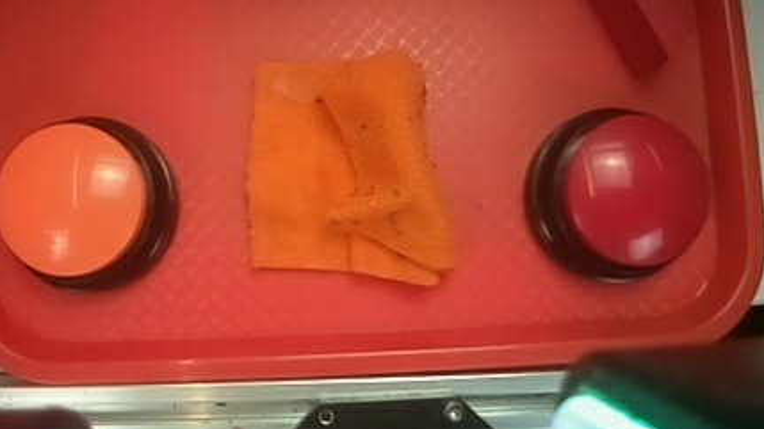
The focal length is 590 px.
> What's the orange button's width in mm? Tell me briefly.
Looks like 68mm.
> If I'm looking through this camera, how far away is the orange button in mm? Answer in a sentence.
I'd say 261mm.
